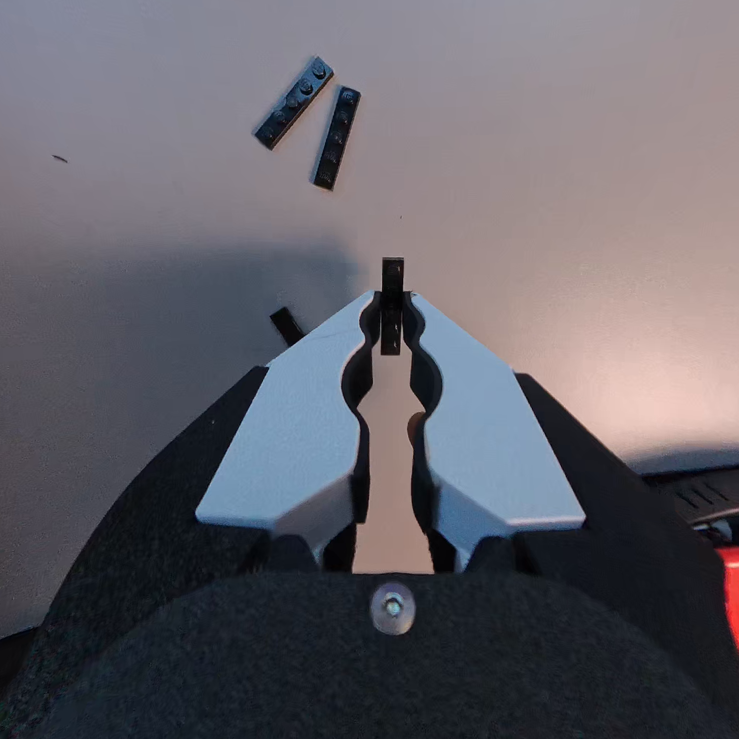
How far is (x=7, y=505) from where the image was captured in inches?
8.31

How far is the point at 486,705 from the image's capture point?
0.045 meters

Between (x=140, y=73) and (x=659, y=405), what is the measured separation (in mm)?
265

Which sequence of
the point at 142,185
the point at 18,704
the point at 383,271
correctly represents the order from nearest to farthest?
the point at 18,704
the point at 383,271
the point at 142,185

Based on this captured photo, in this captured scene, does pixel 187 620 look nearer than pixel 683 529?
Yes

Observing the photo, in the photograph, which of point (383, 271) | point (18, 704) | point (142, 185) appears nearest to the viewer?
point (18, 704)

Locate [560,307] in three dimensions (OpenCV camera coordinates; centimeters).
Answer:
(8.5, -2.9, 16.7)

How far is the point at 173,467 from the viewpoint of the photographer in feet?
0.251

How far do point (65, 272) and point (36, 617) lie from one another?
0.176m

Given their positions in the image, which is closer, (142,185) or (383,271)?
(383,271)

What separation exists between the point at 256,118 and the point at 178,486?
0.151 m

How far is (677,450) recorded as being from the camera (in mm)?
179

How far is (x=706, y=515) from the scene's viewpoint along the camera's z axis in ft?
0.500

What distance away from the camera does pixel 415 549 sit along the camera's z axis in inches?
7.94

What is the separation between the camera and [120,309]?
0.599ft

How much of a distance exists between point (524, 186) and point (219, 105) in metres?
0.132

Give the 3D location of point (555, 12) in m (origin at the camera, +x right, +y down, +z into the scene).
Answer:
(0.074, -0.142, 0.138)

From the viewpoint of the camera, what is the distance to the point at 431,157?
0.156 m

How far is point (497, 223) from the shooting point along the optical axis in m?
0.160

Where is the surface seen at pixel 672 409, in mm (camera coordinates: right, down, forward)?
(139, 17, 174)

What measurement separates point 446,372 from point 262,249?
114mm

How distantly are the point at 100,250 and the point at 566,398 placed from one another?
0.712 ft

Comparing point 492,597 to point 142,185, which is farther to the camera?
point 142,185
